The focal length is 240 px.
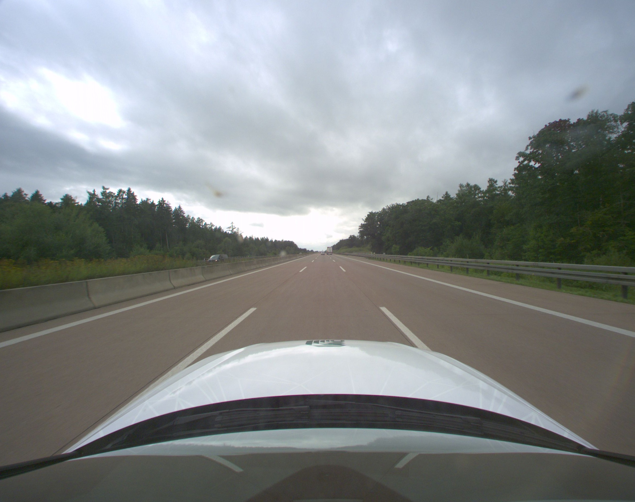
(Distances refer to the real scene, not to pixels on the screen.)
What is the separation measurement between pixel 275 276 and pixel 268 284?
166 inches

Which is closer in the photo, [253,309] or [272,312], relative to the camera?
[272,312]

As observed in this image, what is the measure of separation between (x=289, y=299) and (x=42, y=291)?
603 cm

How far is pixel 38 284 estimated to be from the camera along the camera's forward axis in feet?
19.1

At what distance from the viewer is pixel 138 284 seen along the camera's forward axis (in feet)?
27.9

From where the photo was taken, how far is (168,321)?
17.5ft

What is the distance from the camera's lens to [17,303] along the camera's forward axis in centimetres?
520

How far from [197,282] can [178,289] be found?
2.11 m

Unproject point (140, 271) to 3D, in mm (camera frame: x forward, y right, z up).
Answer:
(8949, -6819, -807)

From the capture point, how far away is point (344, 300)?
24.0ft

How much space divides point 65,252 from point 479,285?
55349mm

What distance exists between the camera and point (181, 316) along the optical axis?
5.81 m

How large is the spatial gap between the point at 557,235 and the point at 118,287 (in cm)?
4569

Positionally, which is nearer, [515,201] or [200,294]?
[200,294]

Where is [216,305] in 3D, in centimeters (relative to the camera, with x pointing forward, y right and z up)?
(699, -309, -161)

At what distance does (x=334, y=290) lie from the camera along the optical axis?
9309mm

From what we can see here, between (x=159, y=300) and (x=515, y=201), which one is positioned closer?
(x=159, y=300)

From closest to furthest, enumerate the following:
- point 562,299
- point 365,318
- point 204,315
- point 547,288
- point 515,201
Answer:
point 365,318 → point 204,315 → point 562,299 → point 547,288 → point 515,201

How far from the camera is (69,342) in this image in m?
4.19

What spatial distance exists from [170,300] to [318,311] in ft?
16.7

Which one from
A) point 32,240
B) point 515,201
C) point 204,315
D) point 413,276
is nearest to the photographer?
point 204,315

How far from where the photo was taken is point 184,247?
75883mm

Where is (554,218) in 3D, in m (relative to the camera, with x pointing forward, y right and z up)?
(32.27, 31.62, 4.19)
